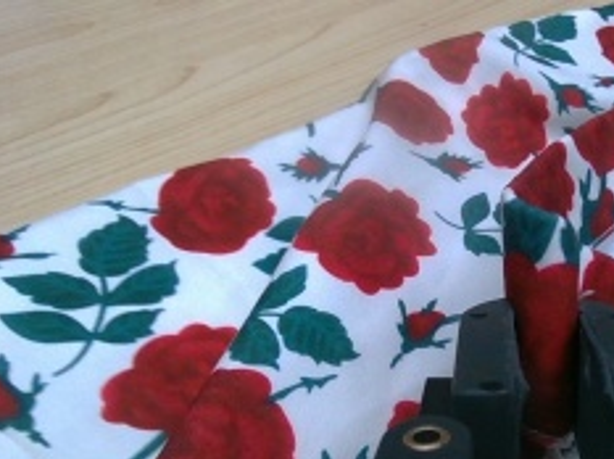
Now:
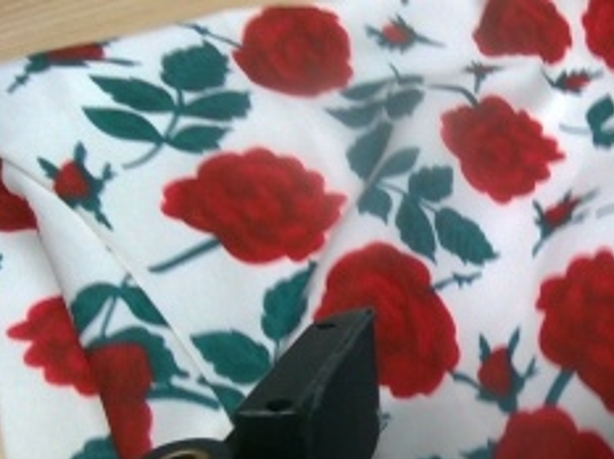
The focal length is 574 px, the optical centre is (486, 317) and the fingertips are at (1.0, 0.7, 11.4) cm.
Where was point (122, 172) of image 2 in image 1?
[53, 381]
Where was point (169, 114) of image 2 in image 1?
[96, 306]
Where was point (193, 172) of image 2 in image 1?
[129, 364]
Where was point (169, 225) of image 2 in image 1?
[112, 429]
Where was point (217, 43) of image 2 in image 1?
[134, 215]
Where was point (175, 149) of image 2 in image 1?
[106, 343]
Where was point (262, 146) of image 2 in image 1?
[196, 321]
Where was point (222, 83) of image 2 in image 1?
[146, 257]
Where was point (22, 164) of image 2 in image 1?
out of view
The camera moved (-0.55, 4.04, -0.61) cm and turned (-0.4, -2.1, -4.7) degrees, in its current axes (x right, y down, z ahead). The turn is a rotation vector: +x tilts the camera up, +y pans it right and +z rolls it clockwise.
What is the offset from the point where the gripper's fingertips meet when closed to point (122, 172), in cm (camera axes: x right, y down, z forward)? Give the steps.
Same point in image 1: (53, 381)
Lens distortion: small
With the camera's turn undone = (53, 381) rotated by (0.4, 2.1, 4.7) degrees = (82, 341)
Parallax in y = 341 - 172 = 169 px
Pixels from centre = 341 - 317 = 24 px
Depth = (focal length * move down - pixels from centre * move ahead) / parallax = (574 * 4.04 - 24 * (-0.61)) / 169 = (2318.96 - (-14.64)) / 169 = 2333.6 / 169 = 13.8 cm
Right of the camera = (x - centre x) * depth / focal length = (122 - 486) * 13.8 / 574 = -8.8 cm
Down from the camera = (y - centre y) * depth / focal length = (172 - 317) * 13.8 / 574 = -3.5 cm
Offset = (right, down, depth) - fingertips = (-8.8, -3.5, 13.8) - (1.0, 0.7, 11.4) = (-9.8, -4.2, 2.4) cm
Between the fingers? no
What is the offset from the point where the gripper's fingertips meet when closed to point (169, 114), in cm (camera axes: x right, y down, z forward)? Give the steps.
Same point in image 1: (96, 306)
Lens distortion: small
With the camera's turn undone = (96, 306) rotated by (0.4, 2.1, 4.7) degrees = (128, 272)
Parallax in y = 272 - 114 = 158 px
Pixels from centre = 272 - 317 = -45 px
Depth = (focal length * move down - pixels from centre * move ahead) / parallax = (574 * 4.04 - (-45) * (-0.61)) / 158 = (2318.96 - 27.45) / 158 = 2291.51 / 158 = 14.5 cm
Right of the camera = (x - centre x) * depth / focal length = (169 - 486) * 14.5 / 574 = -8.0 cm
Down from the camera = (y - centre y) * depth / focal length = (114 - 317) * 14.5 / 574 = -5.1 cm
Offset = (right, down, depth) - fingertips = (-8.0, -5.1, 14.5) - (1.0, 0.7, 11.4) = (-9.0, -5.8, 3.1) cm
Between the fingers? no
